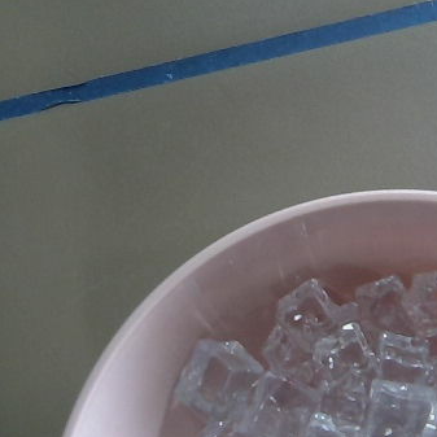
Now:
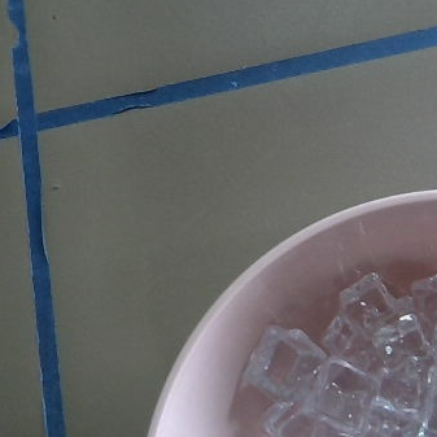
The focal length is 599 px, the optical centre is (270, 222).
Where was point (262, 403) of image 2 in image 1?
[196, 423]
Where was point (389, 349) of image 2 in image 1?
[331, 361]
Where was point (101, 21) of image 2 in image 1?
[26, 10]
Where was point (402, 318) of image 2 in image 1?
[344, 327]
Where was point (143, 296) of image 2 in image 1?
[74, 306]
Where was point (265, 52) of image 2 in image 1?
[201, 41]
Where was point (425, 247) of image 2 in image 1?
[365, 251]
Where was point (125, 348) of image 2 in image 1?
[56, 362]
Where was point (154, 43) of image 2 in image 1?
[83, 33]
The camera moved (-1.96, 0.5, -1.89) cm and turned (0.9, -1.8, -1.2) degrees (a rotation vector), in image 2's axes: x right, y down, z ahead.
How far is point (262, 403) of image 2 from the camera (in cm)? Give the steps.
Same point in image 1: (196, 423)
Lens distortion: small
With the camera's turn undone = (196, 423) rotated by (-0.9, 1.8, 1.2) degrees = (210, 431)
Shift in x = 210 − 262 = -52 px
Pixels from centre = 210 − 270 = -60 px
Depth = (focal length × move right − pixels from centre × move ahead) / shift = (599 × (-1.96) − (-60) × (-1.89)) / (-52) = (-1174.04 − 113.4) / (-52) = -1287.44 / (-52) = 24.8 cm
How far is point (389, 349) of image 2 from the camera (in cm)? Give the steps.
Same point in image 1: (331, 361)
Lens distortion: small
With the camera's turn undone = (331, 361) rotated by (-0.9, 1.8, 1.2) degrees = (347, 373)
Shift in x = 347 − 389 = -42 px
Pixels from centre = 347 − 270 = 77 px
Depth = (focal length × move right − pixels from centre × move ahead) / shift = (599 × (-1.96) − 77 × (-1.89)) / (-42) = (-1174.04 − (-145.53)) / (-42) = -1028.51 / (-42) = 24.5 cm
